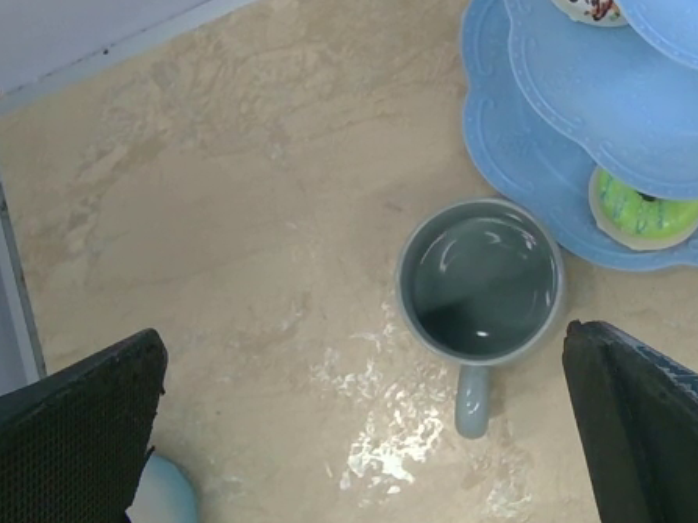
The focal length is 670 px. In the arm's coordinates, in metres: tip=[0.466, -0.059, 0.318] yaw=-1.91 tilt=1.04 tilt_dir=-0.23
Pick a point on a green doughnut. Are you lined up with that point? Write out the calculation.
Green doughnut: pixel (650, 222)
Going straight down, the gripper lands at: (466, 353)
Gap right in the image ≈ 0.105 m
Gap up in the image ≈ 0.076 m
Image right, in the arm's axes = (cos(yaw), sin(yaw)) = (cos(-1.91), sin(-1.91)) = (-0.333, -0.943)
Image up, in the arm's axes = (-sin(yaw), cos(yaw)) = (0.943, -0.333)
Move = gap right · image right + gap up · image up = 0.105 · (-0.333, -0.943) + 0.076 · (0.943, -0.333) = (0.037, -0.124) m
Goal = tip + move = (0.466, -0.059) + (0.037, -0.124) = (0.503, -0.183) m
Length of the move = √(0.037² + (-0.124)²) = 0.129 m
Lined up (within 0.02 m)? 0.129 ≥ 0.02, so no
